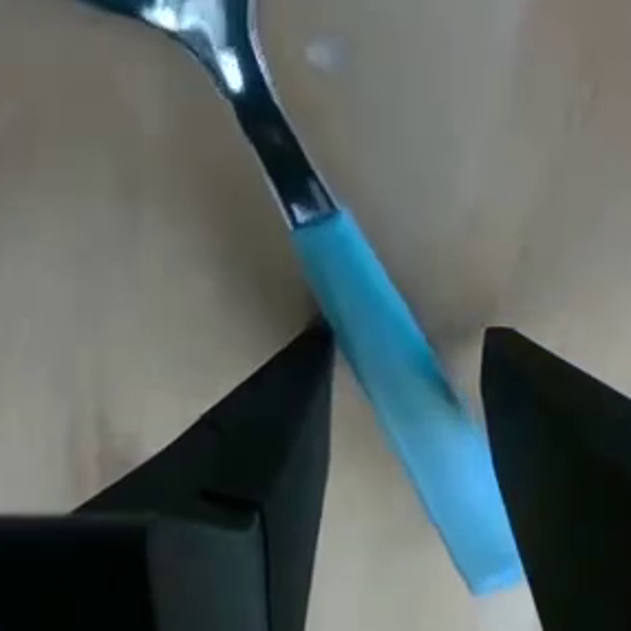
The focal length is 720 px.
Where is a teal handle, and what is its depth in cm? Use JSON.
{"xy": [437, 440], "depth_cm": 10.9}
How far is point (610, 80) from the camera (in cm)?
9.6
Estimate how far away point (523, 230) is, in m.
0.11
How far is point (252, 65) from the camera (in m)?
0.09
